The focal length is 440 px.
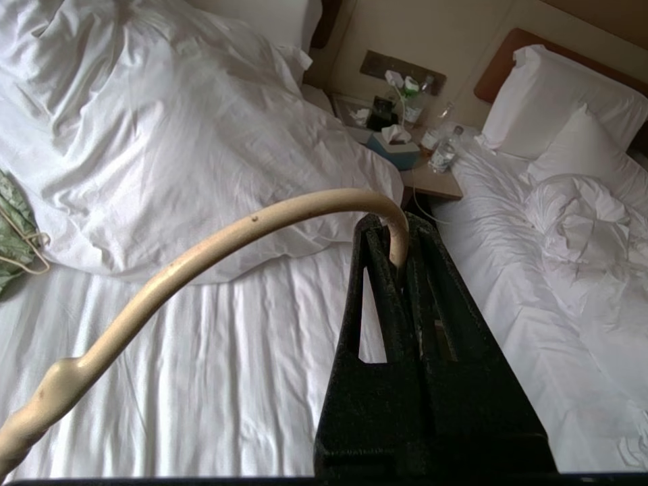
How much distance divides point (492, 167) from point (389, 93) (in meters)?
0.49

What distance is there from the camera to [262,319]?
863 mm

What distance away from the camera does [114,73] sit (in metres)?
0.75

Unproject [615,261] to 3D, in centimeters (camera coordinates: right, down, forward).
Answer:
(87.5, 5.5, 124.4)

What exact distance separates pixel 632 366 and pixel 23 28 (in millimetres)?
1342

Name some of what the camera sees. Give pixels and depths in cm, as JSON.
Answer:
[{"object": "nightstand", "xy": [429, 179], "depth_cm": 157.3}]

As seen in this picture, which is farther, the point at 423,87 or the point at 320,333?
the point at 423,87

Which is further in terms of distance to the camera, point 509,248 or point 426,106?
point 426,106

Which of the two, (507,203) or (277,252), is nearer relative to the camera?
(277,252)

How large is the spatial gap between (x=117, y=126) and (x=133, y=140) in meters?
0.03

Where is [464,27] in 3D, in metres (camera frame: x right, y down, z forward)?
(0.504, -0.778, 1.541)

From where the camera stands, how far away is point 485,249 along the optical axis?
1.38m

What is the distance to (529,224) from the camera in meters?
1.42

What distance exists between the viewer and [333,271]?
100.1 cm

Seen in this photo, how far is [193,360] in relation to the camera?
2.513ft

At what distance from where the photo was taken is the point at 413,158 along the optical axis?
4.992ft

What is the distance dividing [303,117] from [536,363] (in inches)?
33.86

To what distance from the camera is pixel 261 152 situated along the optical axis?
0.84 meters
